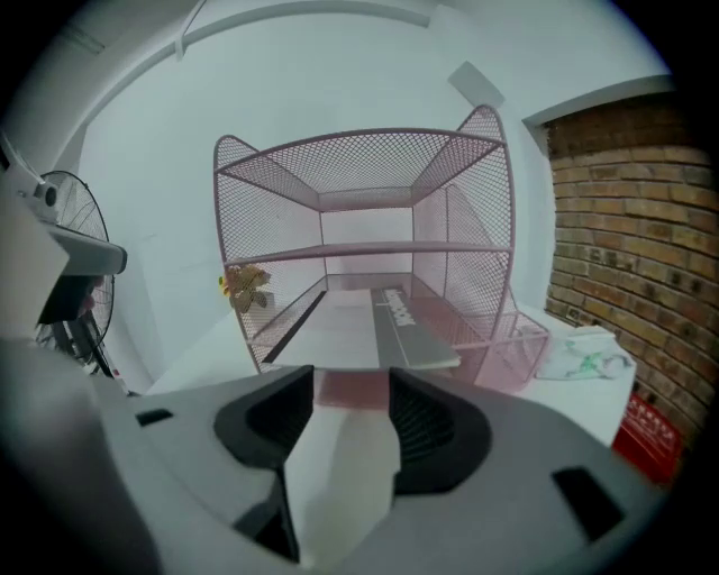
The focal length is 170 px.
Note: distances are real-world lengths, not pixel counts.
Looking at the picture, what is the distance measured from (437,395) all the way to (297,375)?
2.72 inches

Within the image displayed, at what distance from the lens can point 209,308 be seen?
53.4cm

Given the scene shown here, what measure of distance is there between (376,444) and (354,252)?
0.173 metres

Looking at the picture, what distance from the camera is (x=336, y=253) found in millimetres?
111

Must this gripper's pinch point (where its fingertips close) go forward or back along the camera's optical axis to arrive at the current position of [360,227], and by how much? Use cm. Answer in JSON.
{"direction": "forward", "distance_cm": 29.3}

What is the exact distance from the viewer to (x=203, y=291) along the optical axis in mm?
516

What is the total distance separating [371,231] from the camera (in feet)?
1.315

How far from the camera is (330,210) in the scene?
1.280ft

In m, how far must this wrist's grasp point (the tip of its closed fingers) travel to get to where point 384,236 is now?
0.354

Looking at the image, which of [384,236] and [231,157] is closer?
[231,157]

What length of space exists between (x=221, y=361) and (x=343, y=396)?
10.01 inches

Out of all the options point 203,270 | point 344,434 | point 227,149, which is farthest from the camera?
point 203,270

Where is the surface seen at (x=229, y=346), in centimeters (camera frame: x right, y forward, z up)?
(-26.0, 30.0, -12.4)

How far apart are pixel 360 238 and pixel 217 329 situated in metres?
0.434

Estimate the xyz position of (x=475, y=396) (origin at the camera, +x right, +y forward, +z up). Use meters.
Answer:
(0.049, 0.053, -0.044)

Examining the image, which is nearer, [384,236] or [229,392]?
[229,392]

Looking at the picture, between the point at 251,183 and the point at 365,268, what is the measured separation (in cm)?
32.3

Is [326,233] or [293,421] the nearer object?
[293,421]

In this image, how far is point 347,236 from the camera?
409 mm

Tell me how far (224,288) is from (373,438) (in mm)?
333

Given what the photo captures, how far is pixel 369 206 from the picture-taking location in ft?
1.237

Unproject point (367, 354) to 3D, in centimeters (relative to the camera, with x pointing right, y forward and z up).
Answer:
(1.0, 11.7, -4.8)

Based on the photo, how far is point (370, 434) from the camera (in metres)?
0.136

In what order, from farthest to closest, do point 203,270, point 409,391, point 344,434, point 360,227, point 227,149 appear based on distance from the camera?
point 203,270 > point 360,227 > point 344,434 > point 227,149 > point 409,391

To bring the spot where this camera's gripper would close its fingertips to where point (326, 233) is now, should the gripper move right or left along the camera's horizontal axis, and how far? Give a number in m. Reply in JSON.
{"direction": "left", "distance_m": 0.062}

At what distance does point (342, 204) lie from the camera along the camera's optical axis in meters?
0.378

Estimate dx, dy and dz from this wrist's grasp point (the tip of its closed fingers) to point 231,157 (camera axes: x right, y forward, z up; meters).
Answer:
(-0.106, 0.007, 0.174)
